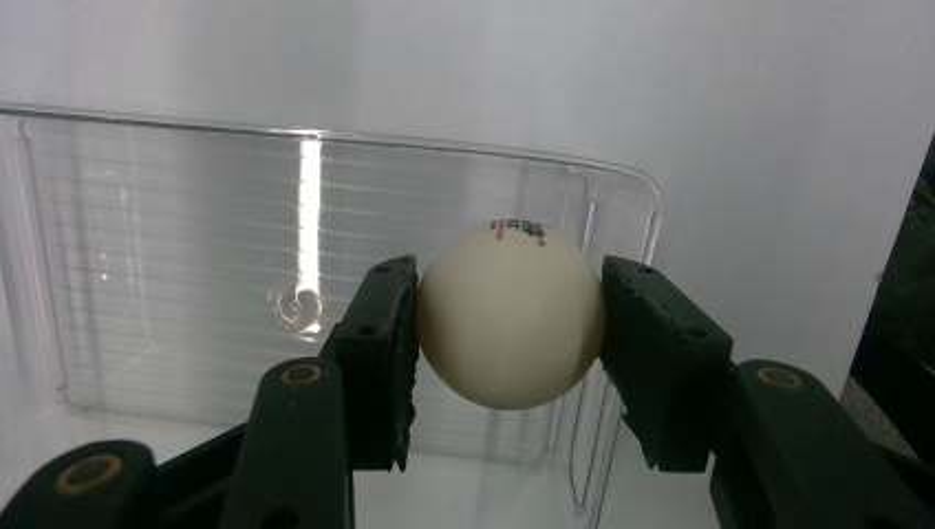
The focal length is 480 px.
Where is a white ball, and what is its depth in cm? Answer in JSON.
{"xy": [510, 300], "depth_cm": 7.7}
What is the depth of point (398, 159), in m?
0.206
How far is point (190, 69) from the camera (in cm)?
20.0
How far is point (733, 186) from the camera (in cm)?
20.2
